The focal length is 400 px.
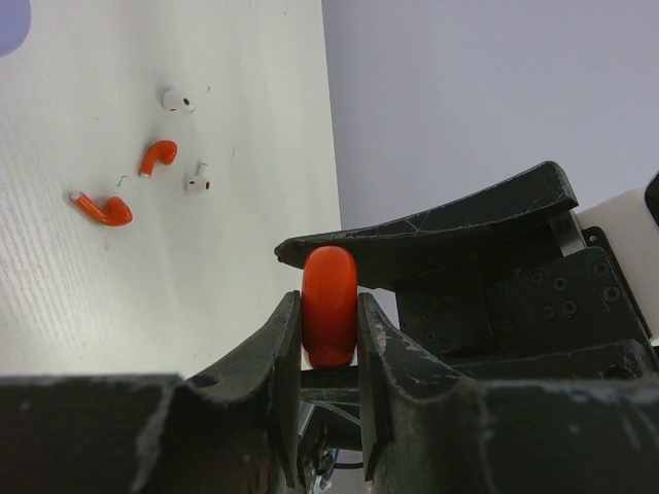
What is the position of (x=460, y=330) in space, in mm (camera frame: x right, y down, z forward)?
(56, 38, 180)

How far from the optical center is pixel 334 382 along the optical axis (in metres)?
0.141

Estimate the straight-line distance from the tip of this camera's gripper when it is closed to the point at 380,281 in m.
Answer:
0.057

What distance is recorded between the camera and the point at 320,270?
0.141m

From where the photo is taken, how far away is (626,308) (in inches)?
5.46

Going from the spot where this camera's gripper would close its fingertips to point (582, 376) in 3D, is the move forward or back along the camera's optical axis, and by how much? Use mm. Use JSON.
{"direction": "back", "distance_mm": 22}

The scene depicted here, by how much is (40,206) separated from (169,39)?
15.1 centimetres

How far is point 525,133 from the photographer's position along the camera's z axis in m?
0.675

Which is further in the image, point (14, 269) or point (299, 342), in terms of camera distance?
point (14, 269)

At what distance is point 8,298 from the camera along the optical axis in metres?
0.164

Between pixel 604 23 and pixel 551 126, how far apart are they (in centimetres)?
15.8

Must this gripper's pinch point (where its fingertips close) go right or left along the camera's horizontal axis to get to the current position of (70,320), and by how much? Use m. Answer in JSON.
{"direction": "left", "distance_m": 0.126}

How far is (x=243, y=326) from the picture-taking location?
0.367m

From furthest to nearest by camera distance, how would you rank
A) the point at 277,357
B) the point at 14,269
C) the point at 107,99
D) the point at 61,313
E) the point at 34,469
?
the point at 107,99 > the point at 61,313 > the point at 14,269 > the point at 277,357 > the point at 34,469

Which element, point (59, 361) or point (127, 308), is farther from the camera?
point (127, 308)

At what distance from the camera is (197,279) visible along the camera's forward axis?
0.297 m

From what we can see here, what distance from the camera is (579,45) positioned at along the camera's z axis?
0.617 m

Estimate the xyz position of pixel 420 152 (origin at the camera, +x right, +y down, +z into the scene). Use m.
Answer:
(0.153, -0.168, 0.725)

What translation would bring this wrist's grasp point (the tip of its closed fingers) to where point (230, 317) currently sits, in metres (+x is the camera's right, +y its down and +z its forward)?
(-0.088, 0.042, 0.195)

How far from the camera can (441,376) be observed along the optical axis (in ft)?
0.243

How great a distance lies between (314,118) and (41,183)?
450 mm

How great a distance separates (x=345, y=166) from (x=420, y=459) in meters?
0.738

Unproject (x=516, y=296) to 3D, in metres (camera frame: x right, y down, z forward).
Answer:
(0.075, 0.021, 0.166)

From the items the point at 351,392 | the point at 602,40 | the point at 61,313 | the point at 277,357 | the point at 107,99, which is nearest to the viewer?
the point at 277,357

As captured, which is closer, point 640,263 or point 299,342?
point 299,342

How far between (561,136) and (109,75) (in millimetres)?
676

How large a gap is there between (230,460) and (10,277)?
181 mm
